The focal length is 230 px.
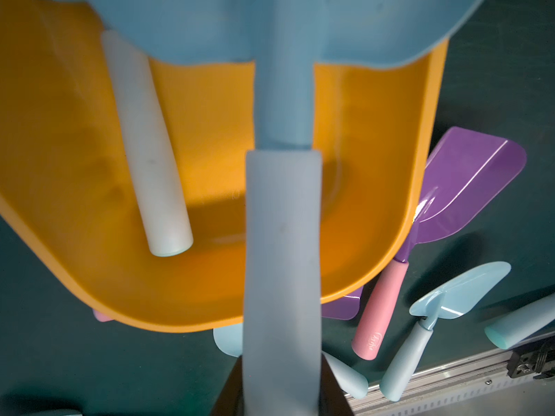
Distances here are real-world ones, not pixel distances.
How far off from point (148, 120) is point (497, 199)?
26.4 cm

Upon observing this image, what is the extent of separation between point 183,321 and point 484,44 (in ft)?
0.761

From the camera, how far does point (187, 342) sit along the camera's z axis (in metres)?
0.237

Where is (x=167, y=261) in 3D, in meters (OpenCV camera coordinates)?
(-0.074, 0.034, 0.157)

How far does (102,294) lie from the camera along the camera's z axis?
114 millimetres

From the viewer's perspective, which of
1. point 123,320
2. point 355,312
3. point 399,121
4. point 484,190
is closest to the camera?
point 399,121

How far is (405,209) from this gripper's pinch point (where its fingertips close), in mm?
80

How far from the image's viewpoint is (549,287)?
26.4 cm

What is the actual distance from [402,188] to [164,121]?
0.410 feet

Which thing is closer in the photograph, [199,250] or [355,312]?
[199,250]

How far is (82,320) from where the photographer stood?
20.6cm

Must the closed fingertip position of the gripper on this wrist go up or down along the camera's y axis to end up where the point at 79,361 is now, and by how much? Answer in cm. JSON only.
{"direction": "down", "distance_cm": 9.1}

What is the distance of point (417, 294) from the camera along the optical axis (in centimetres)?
24.4

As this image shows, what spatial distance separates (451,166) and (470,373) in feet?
1.254

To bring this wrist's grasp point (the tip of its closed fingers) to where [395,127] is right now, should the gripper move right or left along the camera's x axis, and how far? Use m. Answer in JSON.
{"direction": "right", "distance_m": 0.049}

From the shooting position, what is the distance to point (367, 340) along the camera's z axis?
0.227 meters

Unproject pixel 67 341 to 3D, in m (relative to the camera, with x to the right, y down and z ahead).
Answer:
(-0.198, 0.117, 0.216)

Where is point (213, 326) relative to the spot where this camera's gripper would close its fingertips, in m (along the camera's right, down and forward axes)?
(-0.039, 0.010, 0.041)

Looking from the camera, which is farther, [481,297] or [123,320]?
[481,297]

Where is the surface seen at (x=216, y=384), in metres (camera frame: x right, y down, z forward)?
(-0.076, 0.207, 0.282)

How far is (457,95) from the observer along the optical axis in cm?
15.1

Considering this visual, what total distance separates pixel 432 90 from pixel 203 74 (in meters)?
0.109

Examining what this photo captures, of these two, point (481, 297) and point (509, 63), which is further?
point (481, 297)

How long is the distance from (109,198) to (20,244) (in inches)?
3.82

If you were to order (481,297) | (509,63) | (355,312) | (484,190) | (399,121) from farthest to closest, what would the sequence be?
(481,297), (355,312), (484,190), (509,63), (399,121)

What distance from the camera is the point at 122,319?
0.120m

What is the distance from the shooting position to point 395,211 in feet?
0.370
